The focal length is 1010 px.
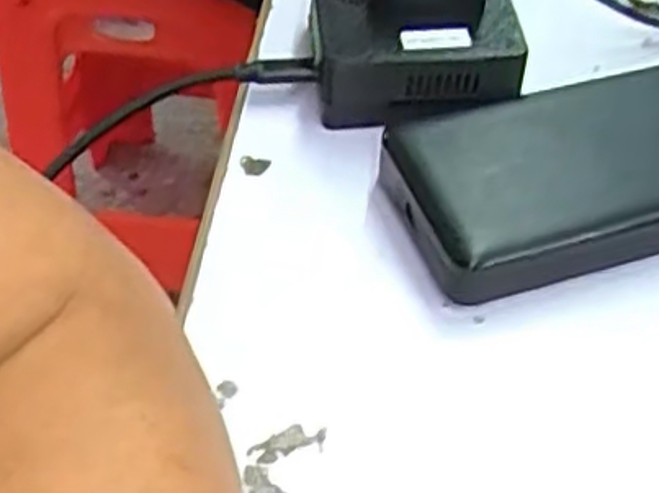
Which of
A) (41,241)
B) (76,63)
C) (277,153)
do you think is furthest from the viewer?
(76,63)

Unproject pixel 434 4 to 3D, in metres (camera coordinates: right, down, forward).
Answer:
(0.040, -0.092, 0.388)

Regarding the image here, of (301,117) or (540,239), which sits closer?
(540,239)

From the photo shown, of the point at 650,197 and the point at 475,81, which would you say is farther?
the point at 475,81

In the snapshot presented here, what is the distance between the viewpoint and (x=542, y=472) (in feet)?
0.97

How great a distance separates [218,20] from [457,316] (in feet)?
2.23

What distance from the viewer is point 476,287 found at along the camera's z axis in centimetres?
32.7

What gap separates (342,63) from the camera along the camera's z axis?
0.38 meters

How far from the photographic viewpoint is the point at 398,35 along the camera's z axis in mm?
392

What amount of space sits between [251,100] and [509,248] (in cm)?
13.0

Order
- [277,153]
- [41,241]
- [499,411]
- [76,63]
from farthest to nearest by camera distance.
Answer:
1. [76,63]
2. [277,153]
3. [499,411]
4. [41,241]

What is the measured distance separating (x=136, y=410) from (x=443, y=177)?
154mm

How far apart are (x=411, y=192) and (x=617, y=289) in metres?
0.08

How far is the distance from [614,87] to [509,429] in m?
0.15

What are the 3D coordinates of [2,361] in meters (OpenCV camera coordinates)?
(-0.073, 0.026, 0.231)

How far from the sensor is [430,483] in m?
0.29

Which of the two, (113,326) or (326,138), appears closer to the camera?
(113,326)

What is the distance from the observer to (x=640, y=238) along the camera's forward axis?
13.24 inches

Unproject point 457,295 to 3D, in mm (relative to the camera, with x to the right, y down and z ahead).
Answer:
(42, 16, 331)

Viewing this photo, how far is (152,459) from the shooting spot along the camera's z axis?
224 millimetres

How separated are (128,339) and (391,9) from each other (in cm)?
20.0

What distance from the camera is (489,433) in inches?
12.02

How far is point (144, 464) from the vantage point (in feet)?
0.73
